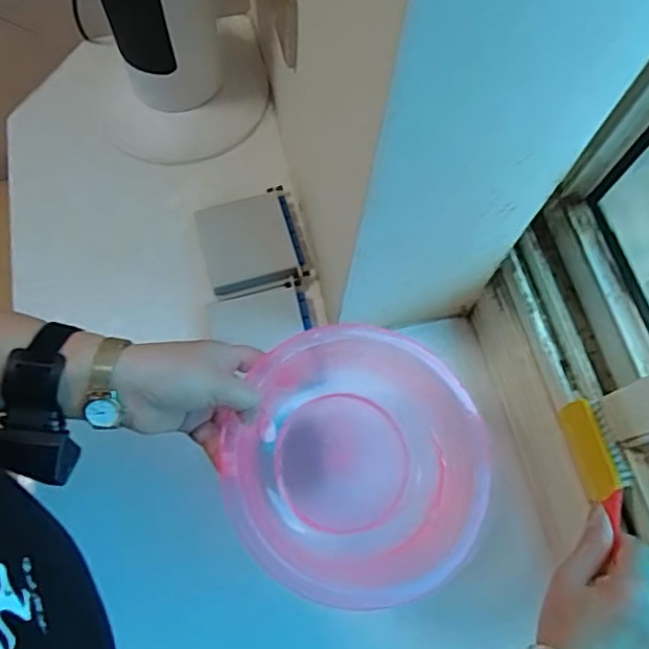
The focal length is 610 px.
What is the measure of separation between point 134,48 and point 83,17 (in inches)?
3.08

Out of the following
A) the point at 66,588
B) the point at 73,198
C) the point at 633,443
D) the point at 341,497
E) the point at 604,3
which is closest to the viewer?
the point at 604,3

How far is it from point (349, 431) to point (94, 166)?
46.5 cm

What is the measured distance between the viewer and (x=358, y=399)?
0.552 m

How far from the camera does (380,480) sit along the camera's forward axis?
544 mm

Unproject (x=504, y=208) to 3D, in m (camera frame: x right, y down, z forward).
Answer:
(0.135, -0.088, 0.465)

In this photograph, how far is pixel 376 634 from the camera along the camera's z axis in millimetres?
620

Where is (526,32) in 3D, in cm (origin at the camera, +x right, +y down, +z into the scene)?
(9.7, -14.0, 29.0)

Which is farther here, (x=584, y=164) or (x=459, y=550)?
(x=584, y=164)

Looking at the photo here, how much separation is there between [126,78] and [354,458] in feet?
1.760

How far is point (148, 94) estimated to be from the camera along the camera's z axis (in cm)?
73.5

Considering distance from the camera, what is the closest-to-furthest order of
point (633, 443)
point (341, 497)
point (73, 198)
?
point (633, 443) → point (341, 497) → point (73, 198)

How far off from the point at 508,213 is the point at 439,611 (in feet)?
1.246

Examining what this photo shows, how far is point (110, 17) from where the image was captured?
29.29 inches

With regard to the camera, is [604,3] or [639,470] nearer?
[604,3]

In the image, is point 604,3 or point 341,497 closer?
point 604,3

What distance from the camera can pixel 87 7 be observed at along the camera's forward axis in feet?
2.441

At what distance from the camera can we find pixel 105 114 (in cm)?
74.4

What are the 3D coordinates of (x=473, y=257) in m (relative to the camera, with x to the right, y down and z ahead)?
(0.129, -0.059, 0.540)

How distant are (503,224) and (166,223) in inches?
15.95

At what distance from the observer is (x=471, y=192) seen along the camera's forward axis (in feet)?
1.414

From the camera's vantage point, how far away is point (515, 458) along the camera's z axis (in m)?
0.632

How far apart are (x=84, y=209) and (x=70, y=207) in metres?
0.018
